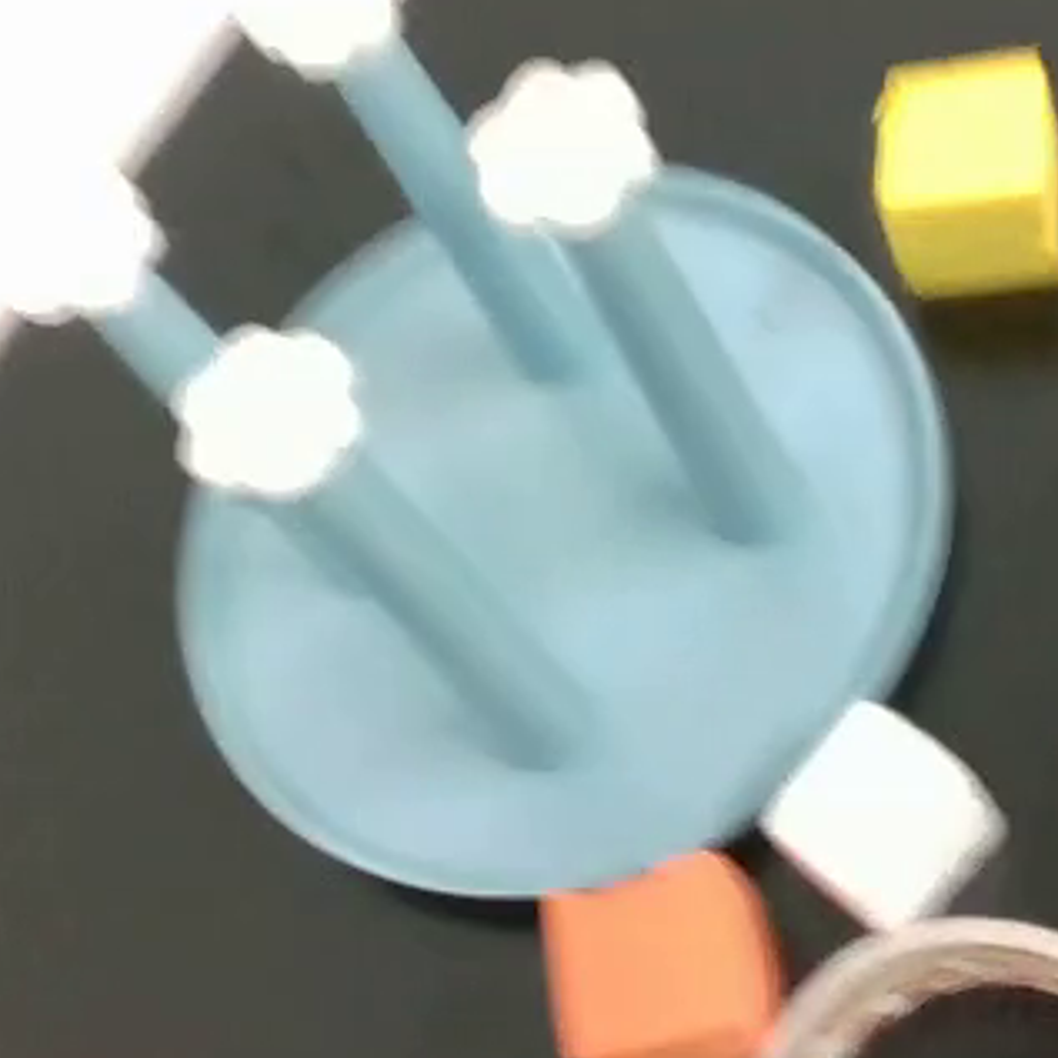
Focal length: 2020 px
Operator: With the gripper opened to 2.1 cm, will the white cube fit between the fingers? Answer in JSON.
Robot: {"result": false}
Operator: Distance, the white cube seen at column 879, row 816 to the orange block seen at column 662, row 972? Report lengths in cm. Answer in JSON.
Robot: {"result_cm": 5}
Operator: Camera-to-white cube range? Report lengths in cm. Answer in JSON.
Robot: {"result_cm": 40}
